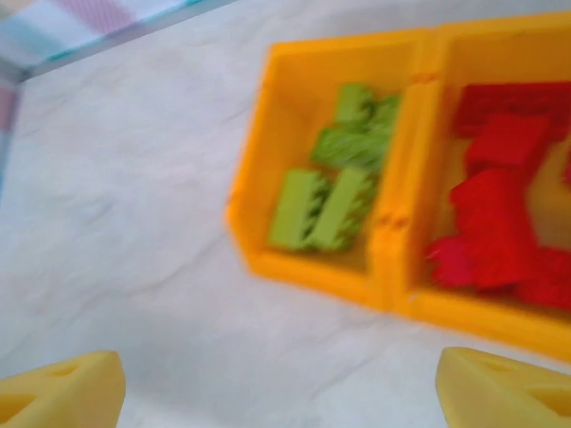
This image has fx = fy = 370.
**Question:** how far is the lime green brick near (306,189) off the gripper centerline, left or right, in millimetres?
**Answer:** Close to 24 millimetres to the right.

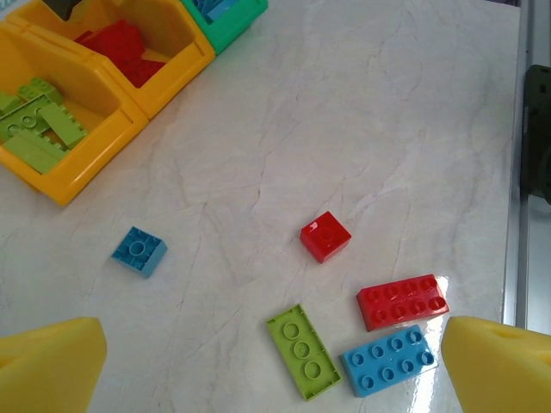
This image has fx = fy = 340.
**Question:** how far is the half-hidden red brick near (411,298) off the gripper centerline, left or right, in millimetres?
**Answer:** Close to 112 millimetres to the right.

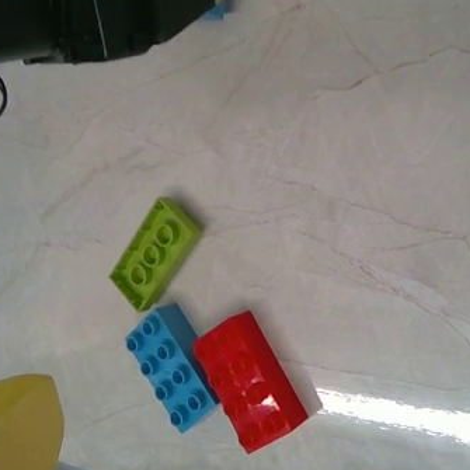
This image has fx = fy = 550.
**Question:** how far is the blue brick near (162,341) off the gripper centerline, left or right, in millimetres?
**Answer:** Close to 60 millimetres to the left.

